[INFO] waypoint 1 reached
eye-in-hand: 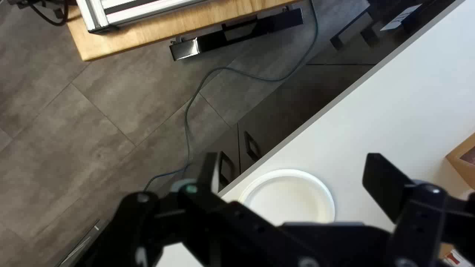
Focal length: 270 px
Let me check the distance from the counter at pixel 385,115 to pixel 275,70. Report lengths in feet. About 2.9ft.
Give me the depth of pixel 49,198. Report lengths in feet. Around 5.3ft.
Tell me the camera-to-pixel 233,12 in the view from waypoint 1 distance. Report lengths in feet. Somewhere near 1.8ft.
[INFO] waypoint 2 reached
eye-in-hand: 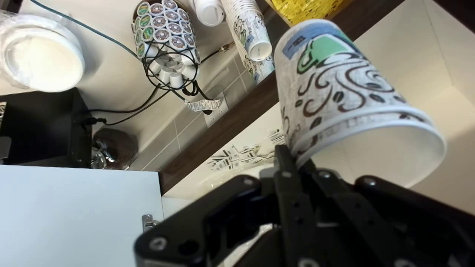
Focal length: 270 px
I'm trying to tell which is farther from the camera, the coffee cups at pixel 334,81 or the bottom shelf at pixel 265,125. That's the bottom shelf.
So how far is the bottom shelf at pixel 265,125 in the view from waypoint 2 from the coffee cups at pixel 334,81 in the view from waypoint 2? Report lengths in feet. Somewhere around 1.0ft.
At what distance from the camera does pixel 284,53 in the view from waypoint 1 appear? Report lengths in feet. Around 4.5ft.
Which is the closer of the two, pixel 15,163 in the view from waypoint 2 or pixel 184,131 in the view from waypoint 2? Pixel 15,163 in the view from waypoint 2, by the look of it.
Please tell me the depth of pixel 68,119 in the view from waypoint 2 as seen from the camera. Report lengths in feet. Maybe 3.2ft.
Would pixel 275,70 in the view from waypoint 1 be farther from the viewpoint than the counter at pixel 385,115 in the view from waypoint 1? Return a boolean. true
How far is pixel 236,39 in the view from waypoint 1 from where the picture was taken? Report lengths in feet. Somewhere near 4.1ft.
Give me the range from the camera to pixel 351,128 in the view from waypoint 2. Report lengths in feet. Roughly 0.4ft.
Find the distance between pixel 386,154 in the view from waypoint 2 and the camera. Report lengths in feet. It's about 0.6ft away.
